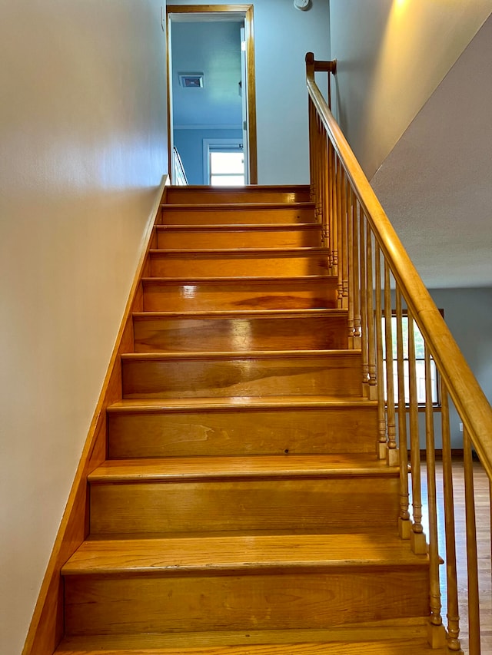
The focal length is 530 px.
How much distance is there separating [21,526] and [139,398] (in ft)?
3.02

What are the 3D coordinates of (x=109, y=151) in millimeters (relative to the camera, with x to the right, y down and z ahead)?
(-510, -658, 1972)

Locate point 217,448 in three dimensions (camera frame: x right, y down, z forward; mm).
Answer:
(-98, 423, 1838)

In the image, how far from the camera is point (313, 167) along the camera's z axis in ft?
10.9

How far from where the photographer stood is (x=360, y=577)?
141 centimetres

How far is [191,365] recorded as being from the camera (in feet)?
6.87

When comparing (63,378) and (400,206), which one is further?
(400,206)

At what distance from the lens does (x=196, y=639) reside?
1.34 m

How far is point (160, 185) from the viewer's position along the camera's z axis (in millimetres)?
3326

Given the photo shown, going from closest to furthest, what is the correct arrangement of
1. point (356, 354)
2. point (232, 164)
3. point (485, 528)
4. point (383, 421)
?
point (383, 421) < point (356, 354) < point (485, 528) < point (232, 164)

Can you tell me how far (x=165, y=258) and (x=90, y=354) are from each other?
1162 mm

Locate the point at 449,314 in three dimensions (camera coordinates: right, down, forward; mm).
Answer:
(2476, -159, 6426)

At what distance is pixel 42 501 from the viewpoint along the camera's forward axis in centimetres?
130

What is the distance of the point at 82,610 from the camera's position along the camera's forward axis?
1.39 m

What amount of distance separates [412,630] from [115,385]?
1247 millimetres

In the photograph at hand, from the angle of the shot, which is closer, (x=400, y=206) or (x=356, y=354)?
(x=356, y=354)

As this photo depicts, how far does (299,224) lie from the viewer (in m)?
2.97

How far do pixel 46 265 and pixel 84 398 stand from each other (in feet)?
1.63

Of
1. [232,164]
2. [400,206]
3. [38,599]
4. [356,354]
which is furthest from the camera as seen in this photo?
[232,164]

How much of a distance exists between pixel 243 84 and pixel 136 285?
3435 millimetres

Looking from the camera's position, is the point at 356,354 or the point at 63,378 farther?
the point at 356,354

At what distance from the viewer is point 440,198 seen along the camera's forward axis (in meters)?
2.68

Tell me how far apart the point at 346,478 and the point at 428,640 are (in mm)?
467
